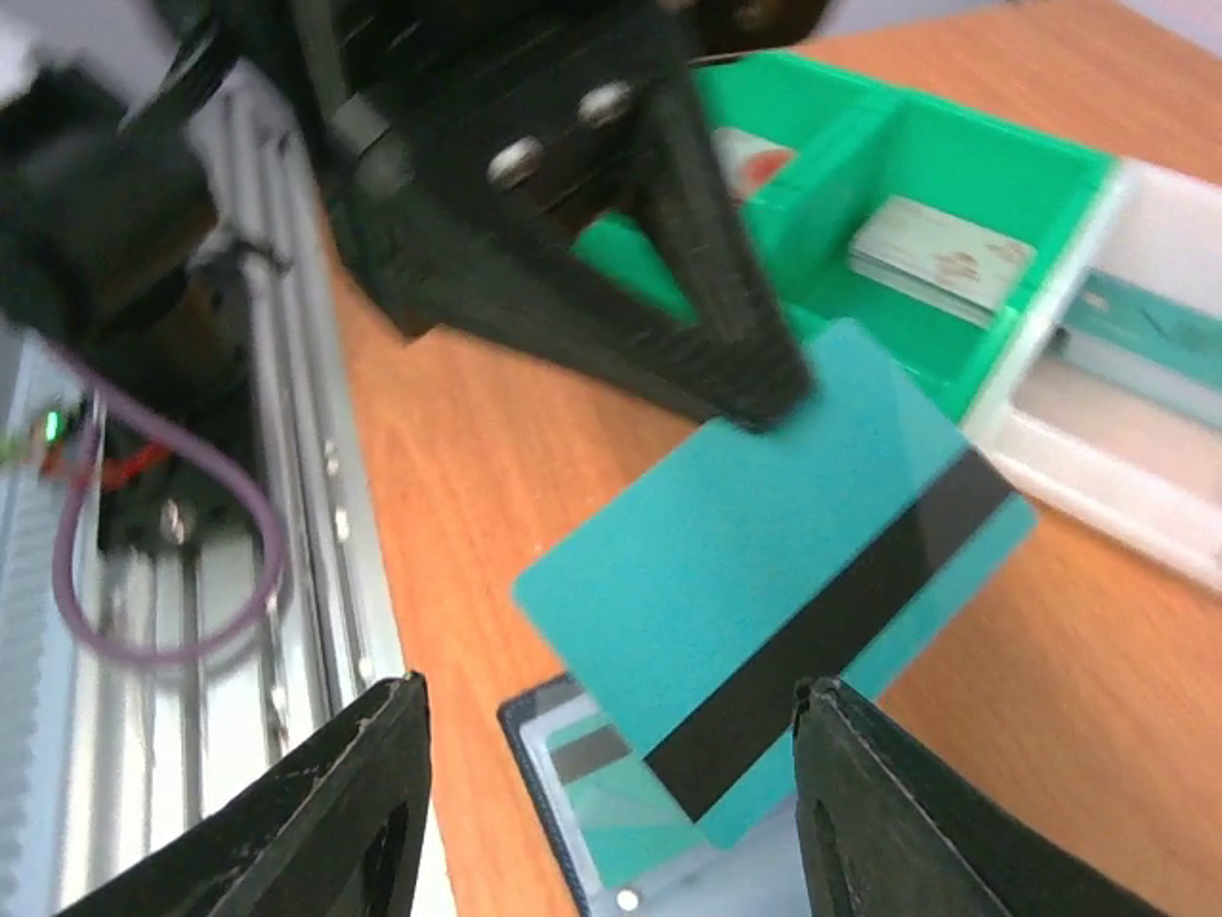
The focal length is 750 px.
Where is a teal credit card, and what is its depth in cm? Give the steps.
Position in the image: (808, 549)
Opposite edges: (676, 449), (881, 689)
Span in the image = sqrt((881 - 676)**2 + (689 - 449)**2) = 316 px
Actual span ~ 5.2 cm
Distance = focal length * actual span / span in the image = 750 * 5.2 / 316 = 12.3 cm
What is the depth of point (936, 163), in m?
0.418
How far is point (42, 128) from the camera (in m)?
0.264
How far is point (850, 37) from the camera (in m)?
0.623
